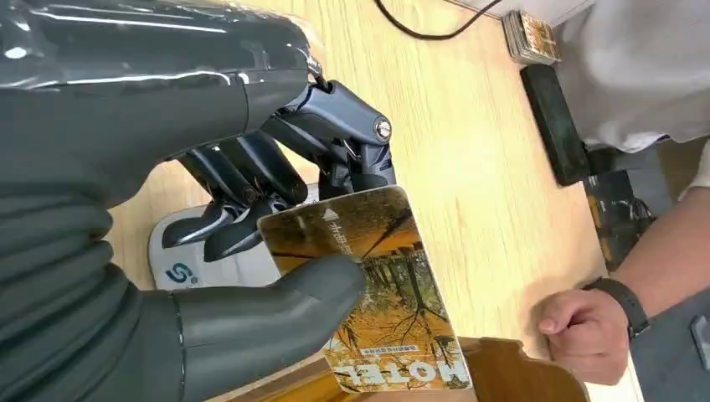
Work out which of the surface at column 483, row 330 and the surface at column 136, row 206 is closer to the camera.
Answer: the surface at column 136, row 206
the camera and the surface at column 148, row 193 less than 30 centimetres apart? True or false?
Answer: true
